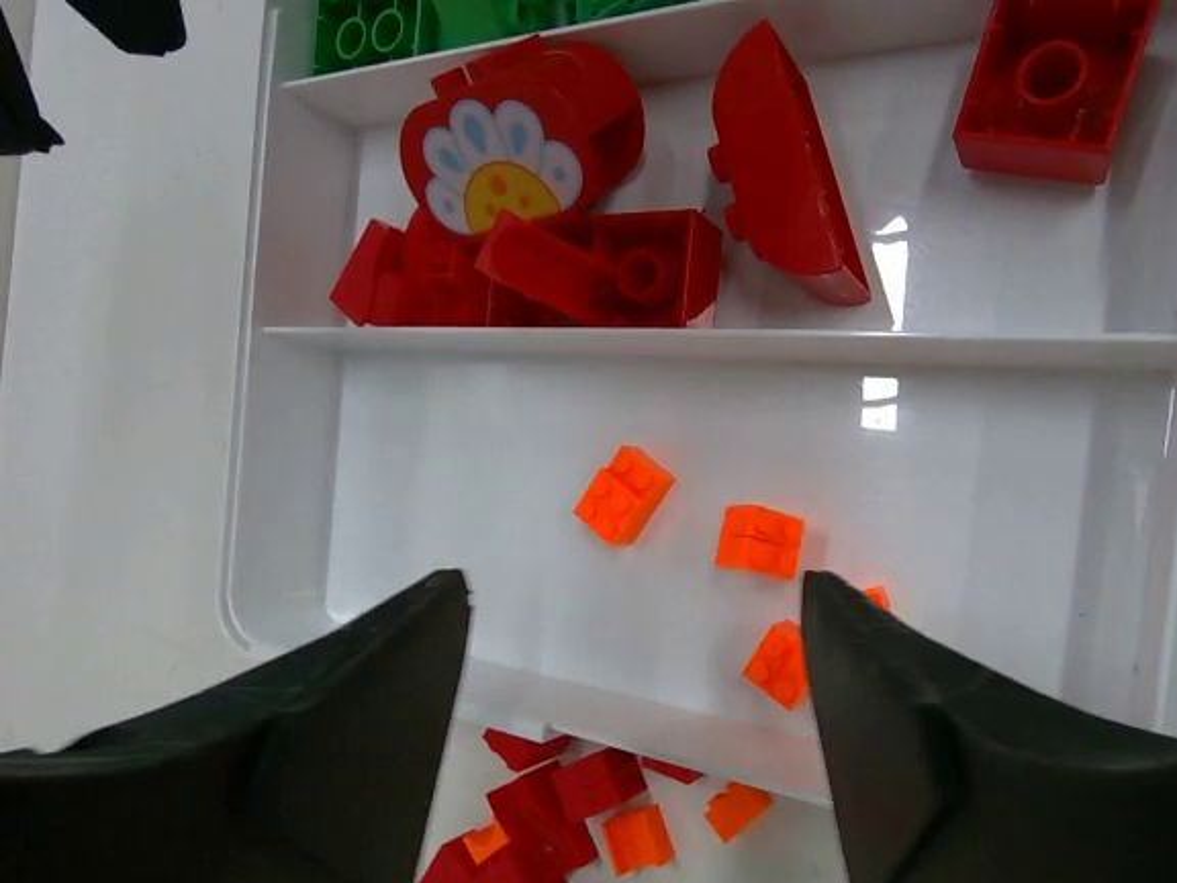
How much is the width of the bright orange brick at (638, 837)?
1.8 centimeters
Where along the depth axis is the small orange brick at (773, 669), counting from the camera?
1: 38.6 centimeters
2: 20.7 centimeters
2
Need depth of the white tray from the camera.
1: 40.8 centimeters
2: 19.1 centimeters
2
